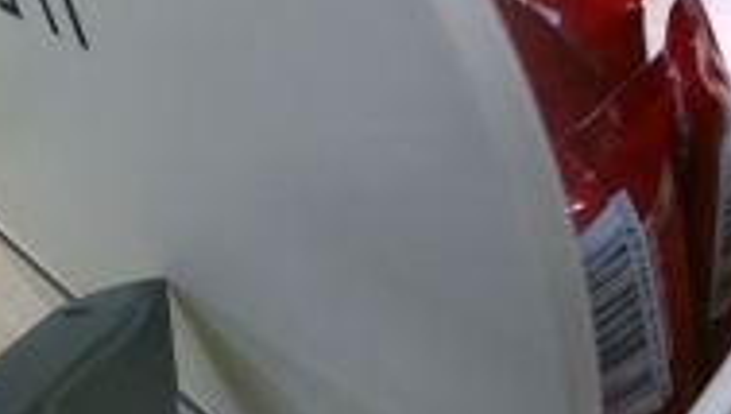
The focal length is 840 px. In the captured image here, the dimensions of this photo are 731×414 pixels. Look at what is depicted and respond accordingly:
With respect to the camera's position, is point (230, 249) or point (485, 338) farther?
point (230, 249)

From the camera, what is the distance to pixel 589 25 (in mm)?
108

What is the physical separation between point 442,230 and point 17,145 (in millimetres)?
65

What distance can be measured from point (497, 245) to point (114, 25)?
39 mm

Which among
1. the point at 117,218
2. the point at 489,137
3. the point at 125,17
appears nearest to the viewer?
the point at 489,137

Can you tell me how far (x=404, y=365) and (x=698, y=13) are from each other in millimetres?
59

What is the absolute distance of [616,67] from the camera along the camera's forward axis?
0.349 ft

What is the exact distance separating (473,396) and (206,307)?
0.105 ft

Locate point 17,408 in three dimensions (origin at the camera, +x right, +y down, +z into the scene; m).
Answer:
(-0.026, 0.015, 0.066)

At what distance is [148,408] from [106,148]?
24mm

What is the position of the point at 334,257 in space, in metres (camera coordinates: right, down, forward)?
(-0.002, 0.004, 0.068)

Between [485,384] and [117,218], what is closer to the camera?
[485,384]

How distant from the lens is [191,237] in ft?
0.246

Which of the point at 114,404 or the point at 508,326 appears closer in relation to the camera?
the point at 508,326

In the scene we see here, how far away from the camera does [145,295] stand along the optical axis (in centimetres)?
8.3

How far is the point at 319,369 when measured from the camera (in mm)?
84

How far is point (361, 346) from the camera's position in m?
0.073

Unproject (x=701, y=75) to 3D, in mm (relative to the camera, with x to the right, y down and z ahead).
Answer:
(37, -15, 91)

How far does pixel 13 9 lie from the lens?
0.078m

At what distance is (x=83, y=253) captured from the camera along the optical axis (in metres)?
0.106

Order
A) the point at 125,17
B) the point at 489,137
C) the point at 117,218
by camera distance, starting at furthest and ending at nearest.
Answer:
the point at 117,218 > the point at 125,17 > the point at 489,137

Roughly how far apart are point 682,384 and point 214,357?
5.9 centimetres

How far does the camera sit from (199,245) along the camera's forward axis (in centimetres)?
7.5
